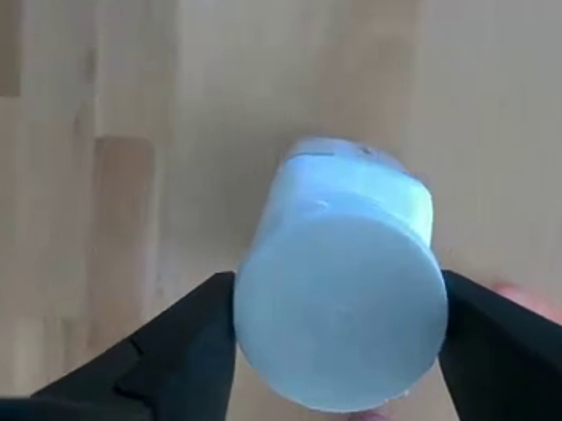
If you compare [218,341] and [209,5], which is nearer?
[218,341]

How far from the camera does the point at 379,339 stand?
9.1 cm

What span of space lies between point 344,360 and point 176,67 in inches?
4.56

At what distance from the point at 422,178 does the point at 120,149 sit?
20.4 cm

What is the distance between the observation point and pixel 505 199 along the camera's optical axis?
179 millimetres

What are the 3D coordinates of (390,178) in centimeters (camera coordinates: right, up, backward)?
(2.4, 0.7, -11.2)

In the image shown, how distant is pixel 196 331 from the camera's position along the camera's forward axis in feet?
0.25

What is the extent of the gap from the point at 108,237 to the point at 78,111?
0.08m

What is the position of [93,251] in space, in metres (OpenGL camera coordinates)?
(-0.118, -0.026, -0.324)

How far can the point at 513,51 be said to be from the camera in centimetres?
17.1

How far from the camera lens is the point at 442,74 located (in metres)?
0.17

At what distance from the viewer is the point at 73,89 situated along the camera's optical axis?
30.9 centimetres

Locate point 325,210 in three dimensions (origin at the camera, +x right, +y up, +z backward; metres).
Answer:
(0.008, 0.000, -0.089)

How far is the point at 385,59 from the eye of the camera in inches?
6.70

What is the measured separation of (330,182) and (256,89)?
7.5 cm

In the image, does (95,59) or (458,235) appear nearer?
(458,235)

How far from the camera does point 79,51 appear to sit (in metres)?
0.31

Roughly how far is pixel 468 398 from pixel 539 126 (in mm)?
122

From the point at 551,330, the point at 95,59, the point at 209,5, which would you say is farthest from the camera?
the point at 95,59

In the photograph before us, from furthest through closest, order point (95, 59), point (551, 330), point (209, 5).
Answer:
point (95, 59) → point (209, 5) → point (551, 330)

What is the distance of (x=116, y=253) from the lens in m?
0.33

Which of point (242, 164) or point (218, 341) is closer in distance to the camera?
point (218, 341)

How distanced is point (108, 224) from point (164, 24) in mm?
128
